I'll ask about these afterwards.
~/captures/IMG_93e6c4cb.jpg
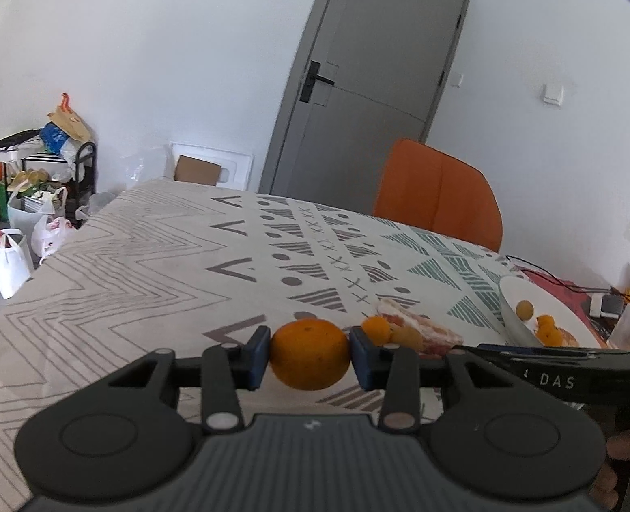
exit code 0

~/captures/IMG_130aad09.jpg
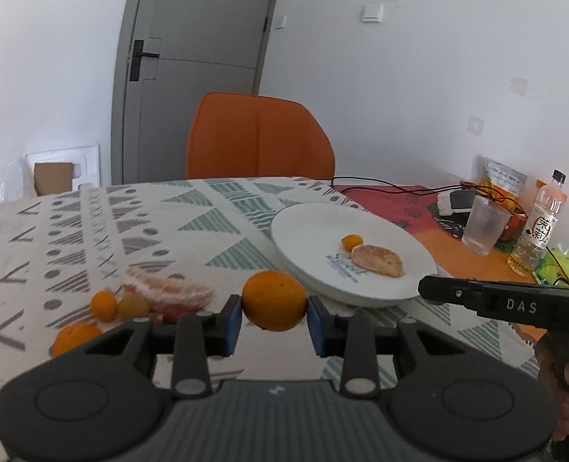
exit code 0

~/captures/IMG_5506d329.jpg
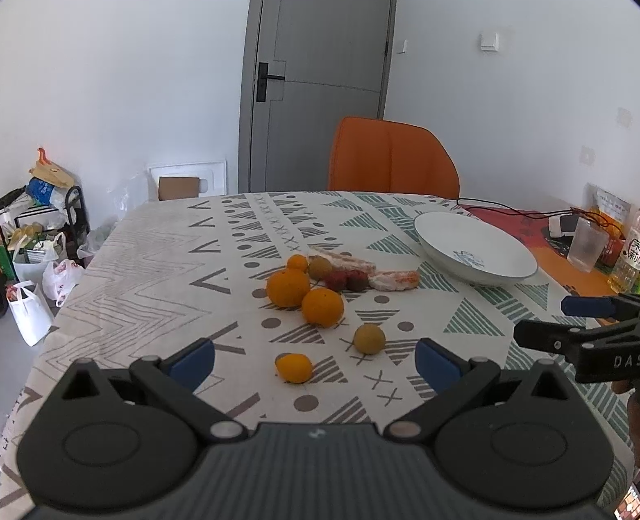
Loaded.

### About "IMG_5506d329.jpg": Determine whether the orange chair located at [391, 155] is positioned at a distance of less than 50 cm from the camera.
no

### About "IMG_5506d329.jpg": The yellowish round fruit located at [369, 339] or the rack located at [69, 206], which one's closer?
the yellowish round fruit

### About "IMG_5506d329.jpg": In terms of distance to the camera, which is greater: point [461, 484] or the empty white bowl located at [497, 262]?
the empty white bowl located at [497, 262]

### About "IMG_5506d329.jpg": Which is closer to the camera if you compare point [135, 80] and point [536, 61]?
point [536, 61]

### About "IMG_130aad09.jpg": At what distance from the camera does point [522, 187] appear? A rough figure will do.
59 cm

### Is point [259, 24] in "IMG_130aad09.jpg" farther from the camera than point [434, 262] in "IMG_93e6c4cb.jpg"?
yes

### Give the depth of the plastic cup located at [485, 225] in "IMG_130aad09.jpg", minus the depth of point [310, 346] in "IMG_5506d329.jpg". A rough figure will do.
20 cm

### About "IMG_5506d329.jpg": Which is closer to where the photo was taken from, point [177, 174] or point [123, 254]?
point [123, 254]

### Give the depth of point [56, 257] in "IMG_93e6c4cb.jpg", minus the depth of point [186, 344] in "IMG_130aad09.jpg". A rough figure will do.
11 cm

